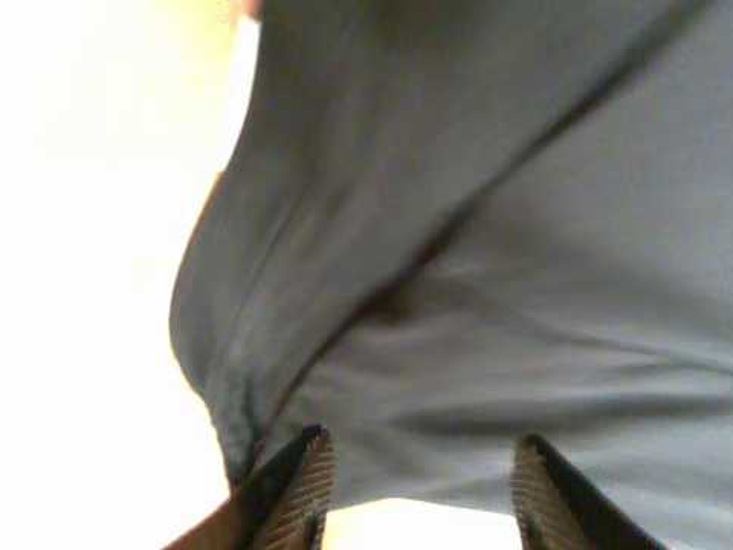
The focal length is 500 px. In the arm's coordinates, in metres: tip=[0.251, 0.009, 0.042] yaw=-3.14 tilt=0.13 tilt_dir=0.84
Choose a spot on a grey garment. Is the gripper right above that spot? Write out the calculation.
Grey garment: at (555, 231)
Where the gripper would land: (439, 299)
Gap right in the image ≈ 0.028 m
Gap up in the image ≈ 0.024 m
Image right, in the arm's axes = (cos(yaw), sin(yaw)) = (cos(-3.14), sin(-3.14)) = (-1.000, -0.002)
Image up, in the arm's axes = (-sin(yaw), cos(yaw)) = (0.002, -1.000)
Move = gap right × image right + gap up × image up = 0.028 × (-1.000, -0.002) + 0.024 × (0.002, -1.000) = (-0.028, -0.024) m
Target = tip + move = (0.251, 0.009) + (-0.028, -0.024) = (0.223, -0.015) m
Distance to move = √((-0.028)² + (-0.024)²) = 0.037 m
Lined up (within 0.02 m)? 0.037 ≥ 0.02, so no
